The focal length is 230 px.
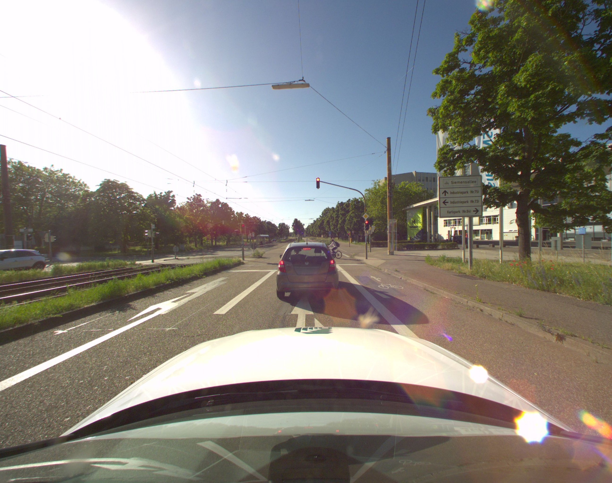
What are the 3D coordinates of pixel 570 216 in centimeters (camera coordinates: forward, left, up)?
(1035, -1178, 106)

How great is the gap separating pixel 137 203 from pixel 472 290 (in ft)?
170

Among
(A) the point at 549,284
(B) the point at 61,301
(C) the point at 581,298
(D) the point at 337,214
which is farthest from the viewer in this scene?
(D) the point at 337,214

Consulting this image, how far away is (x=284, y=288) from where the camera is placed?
19.0ft

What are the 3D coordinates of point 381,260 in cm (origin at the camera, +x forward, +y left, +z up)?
(1701, -526, -150)

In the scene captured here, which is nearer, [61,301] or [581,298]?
[61,301]

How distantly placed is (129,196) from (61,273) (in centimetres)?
3461

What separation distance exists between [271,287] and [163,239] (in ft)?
181

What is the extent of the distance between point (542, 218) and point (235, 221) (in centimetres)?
7689

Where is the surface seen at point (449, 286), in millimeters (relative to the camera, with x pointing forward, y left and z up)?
(6894, -4183, -1391)

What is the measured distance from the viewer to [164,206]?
4471 centimetres

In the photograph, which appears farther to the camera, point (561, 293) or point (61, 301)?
point (561, 293)

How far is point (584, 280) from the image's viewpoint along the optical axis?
18.7ft

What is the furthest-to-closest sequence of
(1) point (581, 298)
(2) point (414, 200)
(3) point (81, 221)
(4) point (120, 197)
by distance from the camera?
(2) point (414, 200) > (4) point (120, 197) > (3) point (81, 221) > (1) point (581, 298)

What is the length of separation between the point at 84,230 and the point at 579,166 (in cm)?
5280

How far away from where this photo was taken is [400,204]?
5218cm

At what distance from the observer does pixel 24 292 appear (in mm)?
7703

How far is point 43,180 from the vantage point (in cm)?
4111

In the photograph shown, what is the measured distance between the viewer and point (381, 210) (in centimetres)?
5398

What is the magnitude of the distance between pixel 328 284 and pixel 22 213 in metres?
56.6

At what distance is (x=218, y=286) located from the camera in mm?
7902

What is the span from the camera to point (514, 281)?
291 inches

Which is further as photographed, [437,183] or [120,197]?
[120,197]
